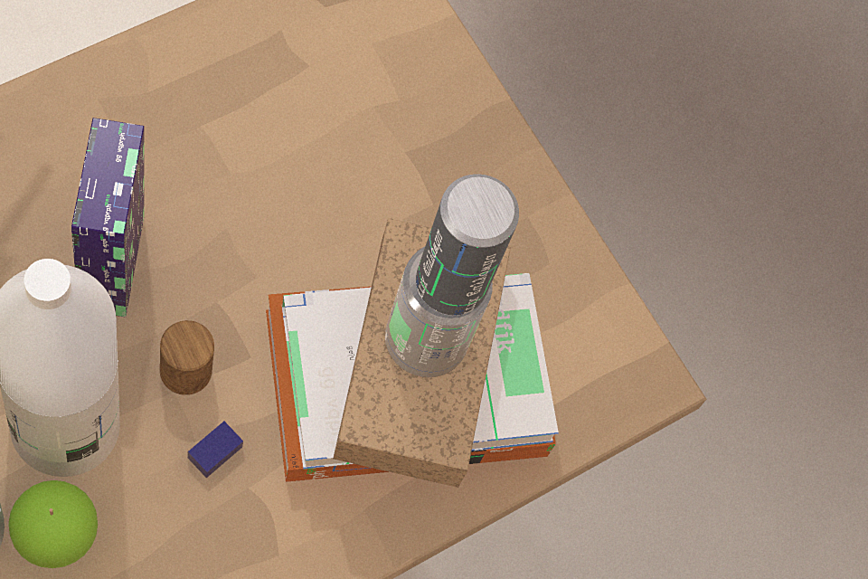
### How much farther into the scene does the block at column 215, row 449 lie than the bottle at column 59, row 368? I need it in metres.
Roughly 0.23 metres.

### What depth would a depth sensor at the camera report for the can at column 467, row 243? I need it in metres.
Roughly 1.26 metres.

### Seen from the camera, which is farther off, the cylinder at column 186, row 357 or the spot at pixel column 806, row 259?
The spot at pixel column 806, row 259.

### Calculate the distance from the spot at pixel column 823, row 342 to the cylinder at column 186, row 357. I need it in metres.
Roughly 1.17 metres.

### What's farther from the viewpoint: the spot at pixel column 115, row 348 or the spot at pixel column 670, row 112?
The spot at pixel column 670, row 112.

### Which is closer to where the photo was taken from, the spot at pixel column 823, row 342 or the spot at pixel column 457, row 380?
The spot at pixel column 457, row 380.

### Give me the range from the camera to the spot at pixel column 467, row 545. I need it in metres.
Roughly 2.30 metres.

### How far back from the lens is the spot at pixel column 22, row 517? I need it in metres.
Roughly 1.46 metres.

